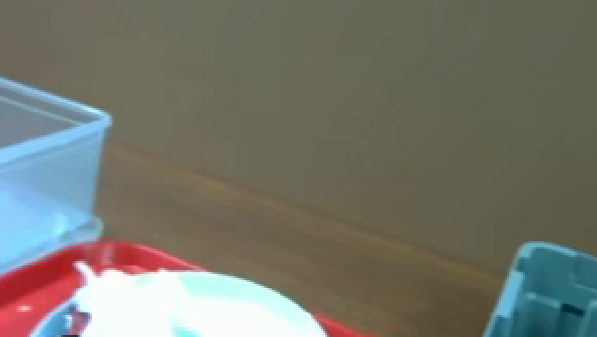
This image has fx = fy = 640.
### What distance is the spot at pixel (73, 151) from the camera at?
527 mm

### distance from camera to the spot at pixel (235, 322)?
485 mm

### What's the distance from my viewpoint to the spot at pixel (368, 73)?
645 mm

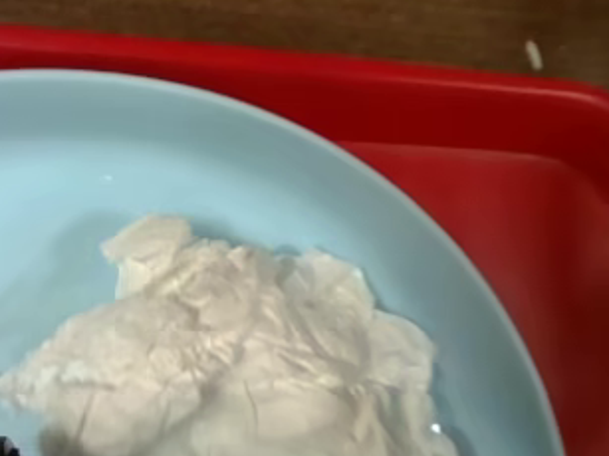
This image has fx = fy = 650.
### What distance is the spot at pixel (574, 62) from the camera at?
167 mm

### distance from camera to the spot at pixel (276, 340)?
112 mm

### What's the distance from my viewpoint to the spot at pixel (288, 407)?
109 mm

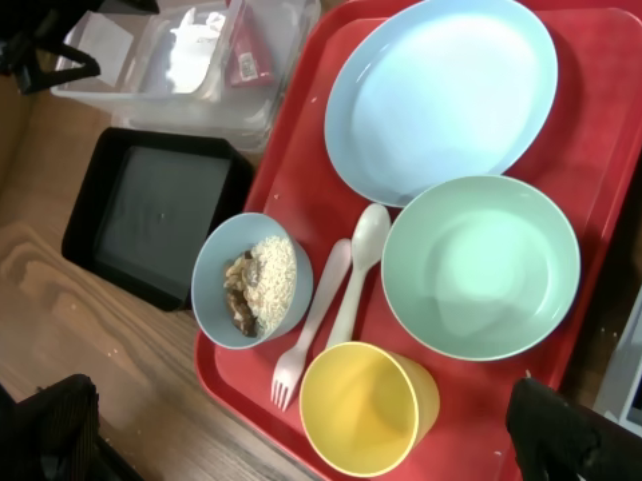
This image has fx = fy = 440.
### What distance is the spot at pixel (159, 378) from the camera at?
466 mm

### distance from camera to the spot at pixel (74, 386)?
84 mm

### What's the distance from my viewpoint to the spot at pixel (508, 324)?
297 mm

